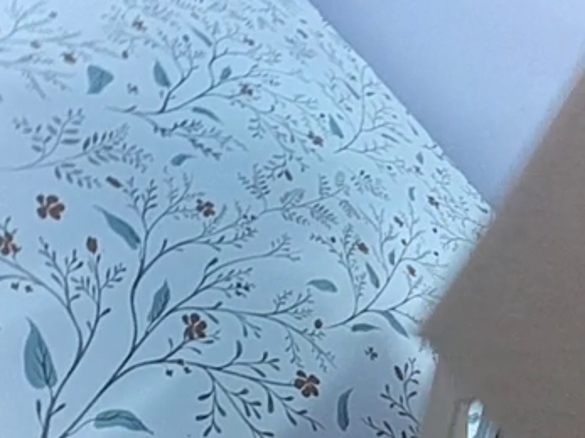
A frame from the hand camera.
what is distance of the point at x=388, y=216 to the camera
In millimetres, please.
507
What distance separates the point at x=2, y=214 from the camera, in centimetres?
25.2
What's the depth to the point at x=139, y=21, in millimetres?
436
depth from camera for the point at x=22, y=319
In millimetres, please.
228
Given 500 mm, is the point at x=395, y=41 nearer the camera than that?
no
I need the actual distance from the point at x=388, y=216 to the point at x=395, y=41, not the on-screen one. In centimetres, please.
36.0
